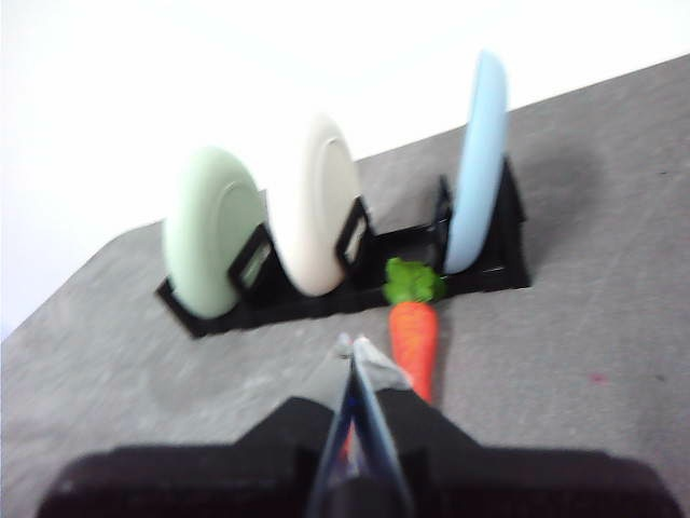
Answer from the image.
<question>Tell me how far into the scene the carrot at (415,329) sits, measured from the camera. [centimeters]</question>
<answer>Roughly 39.9 cm from the viewpoint.</answer>
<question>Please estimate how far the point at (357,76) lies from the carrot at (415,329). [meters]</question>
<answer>0.509 m or so.</answer>
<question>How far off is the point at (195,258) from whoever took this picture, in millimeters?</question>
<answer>Estimated at 488 mm.</answer>
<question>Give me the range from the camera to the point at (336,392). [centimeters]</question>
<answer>Estimated at 9.9 cm.</answer>
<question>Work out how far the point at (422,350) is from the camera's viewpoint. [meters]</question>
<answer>Roughly 0.388 m from the viewpoint.</answer>
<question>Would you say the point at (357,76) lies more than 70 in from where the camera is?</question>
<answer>no</answer>
